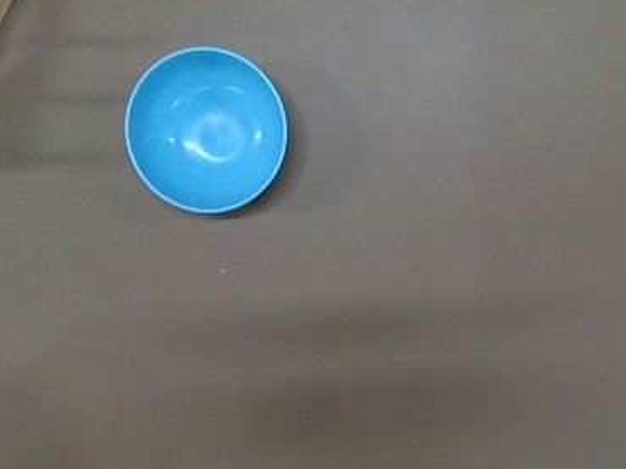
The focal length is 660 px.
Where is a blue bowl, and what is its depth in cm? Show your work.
Position in the image: (205, 123)
Endpoints: (147, 71), (264, 188)
Size in the image = √((264 - 147)² + (188 - 71)²) = 165 px
Actual size ≈ 13.3 cm
Distance = focal length × actual size / size in the image = 660 × 13.3 / 165 = 53.2 cm
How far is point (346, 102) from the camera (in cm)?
58.1
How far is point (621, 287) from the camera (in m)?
0.603
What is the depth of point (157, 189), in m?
0.546
